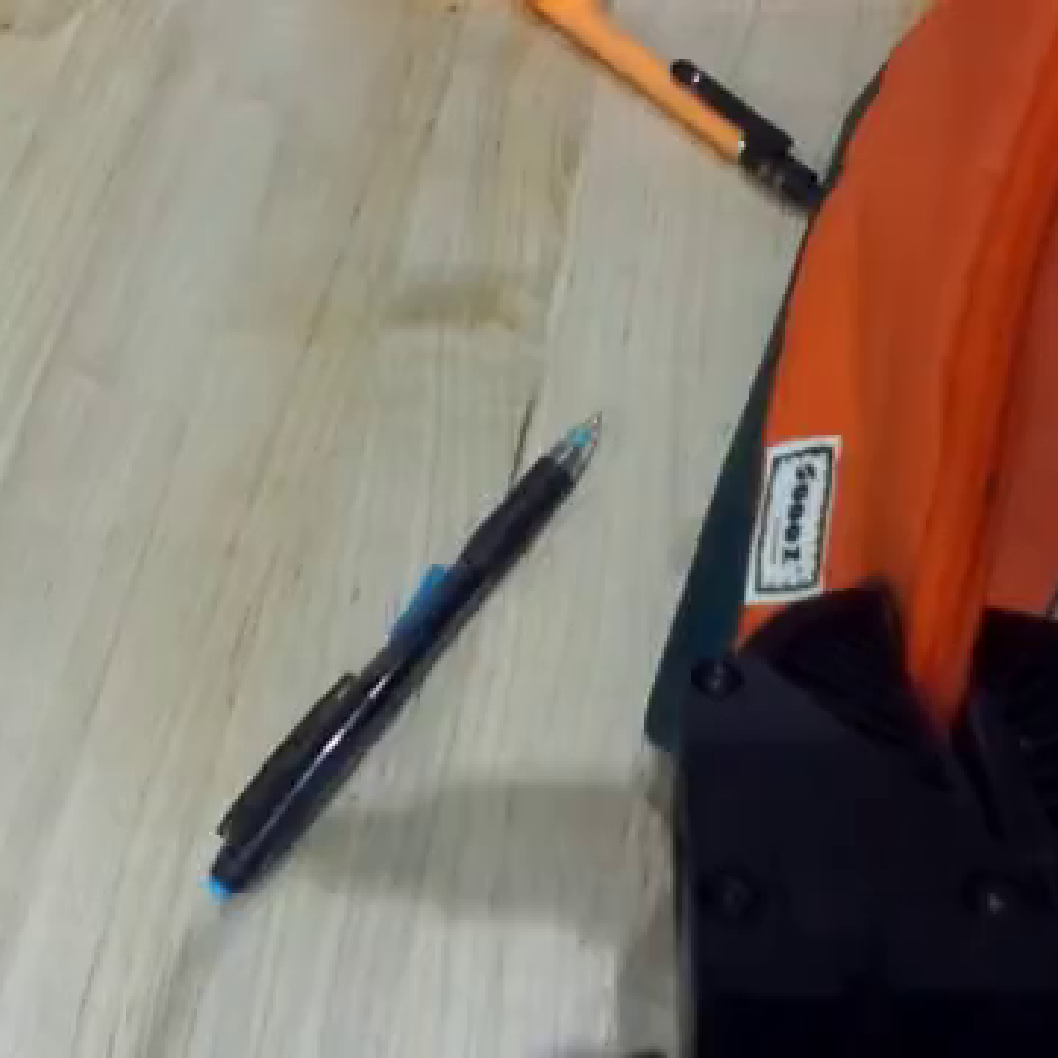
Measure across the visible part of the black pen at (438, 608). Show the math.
Physical size: about 14.7 cm
Endpoints: (210, 888), (597, 415)
Apparent size = sqrt((597 - 210)^2 + (888 - 415)^2) = 611 px
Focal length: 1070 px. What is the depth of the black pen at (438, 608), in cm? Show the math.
Depth = focal length * physical size / apparent size = 1070 * 14.7 / 611 = 25.7 cm
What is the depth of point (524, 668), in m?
0.267
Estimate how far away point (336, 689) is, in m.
0.259
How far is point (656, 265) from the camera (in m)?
0.306
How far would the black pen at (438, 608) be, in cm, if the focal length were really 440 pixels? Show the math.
Depth = focal length * physical size / apparent size = 440 * 14.7 / 611 = 10.6 cm
